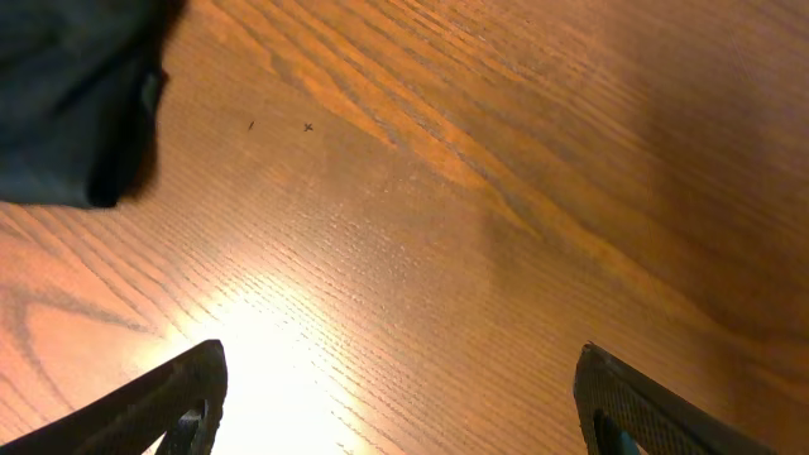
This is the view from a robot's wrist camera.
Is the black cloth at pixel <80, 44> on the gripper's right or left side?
left
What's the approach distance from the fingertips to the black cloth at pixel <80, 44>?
about 22.4 centimetres
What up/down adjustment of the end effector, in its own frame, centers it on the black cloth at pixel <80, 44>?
up: 6.8 centimetres
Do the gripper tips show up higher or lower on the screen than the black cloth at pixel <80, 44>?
lower
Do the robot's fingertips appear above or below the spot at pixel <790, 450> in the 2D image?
above
